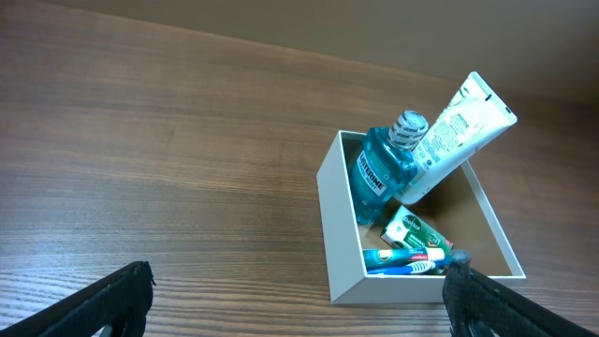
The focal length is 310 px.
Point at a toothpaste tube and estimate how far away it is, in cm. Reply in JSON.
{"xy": [477, 116], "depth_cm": 32.3}
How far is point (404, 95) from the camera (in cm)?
65.2
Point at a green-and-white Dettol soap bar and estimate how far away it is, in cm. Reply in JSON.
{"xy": [408, 233], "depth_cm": 40.5}
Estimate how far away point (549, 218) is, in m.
0.533
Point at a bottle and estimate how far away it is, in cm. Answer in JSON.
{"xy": [384, 169], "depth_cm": 34.6}
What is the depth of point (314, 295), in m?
0.357
